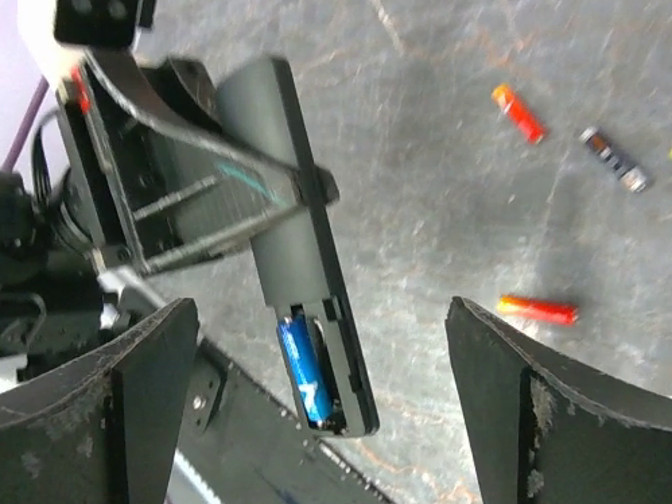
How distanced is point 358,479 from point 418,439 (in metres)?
0.061

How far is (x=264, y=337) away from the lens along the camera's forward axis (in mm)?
453

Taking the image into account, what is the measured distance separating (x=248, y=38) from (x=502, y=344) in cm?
46.0

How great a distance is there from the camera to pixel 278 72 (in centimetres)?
19.4

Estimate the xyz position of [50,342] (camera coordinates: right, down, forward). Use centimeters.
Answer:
(-18.3, 5.8, 33.2)

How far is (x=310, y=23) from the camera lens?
1.453ft

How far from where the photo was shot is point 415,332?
358 mm

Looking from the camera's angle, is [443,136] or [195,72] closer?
[195,72]

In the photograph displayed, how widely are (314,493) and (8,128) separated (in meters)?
0.559

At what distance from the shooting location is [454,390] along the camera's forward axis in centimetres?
33.7

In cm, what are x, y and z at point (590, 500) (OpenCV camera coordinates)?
(3.5, 3.4, 7.2)

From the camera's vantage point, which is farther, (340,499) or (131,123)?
(340,499)

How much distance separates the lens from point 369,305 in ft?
1.261

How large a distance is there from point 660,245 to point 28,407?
288 millimetres

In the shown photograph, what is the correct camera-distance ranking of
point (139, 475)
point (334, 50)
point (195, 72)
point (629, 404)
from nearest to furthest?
1. point (629, 404)
2. point (139, 475)
3. point (195, 72)
4. point (334, 50)

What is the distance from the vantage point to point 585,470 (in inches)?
2.89

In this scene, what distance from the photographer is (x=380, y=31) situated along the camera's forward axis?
0.394 metres

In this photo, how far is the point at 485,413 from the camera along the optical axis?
0.382ft

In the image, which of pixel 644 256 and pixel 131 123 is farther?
pixel 644 256

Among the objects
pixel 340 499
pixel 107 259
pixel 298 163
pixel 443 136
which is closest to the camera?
pixel 298 163

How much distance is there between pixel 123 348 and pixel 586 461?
0.277 ft

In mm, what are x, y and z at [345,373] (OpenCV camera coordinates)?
(4, 46, 199)

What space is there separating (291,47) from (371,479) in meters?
0.354
